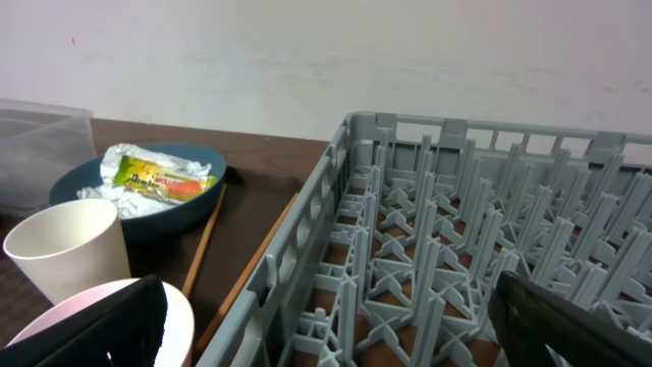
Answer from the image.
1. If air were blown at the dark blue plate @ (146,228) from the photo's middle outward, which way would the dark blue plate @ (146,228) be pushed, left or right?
Left.
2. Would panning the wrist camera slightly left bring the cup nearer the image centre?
Yes.
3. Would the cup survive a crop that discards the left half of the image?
No.
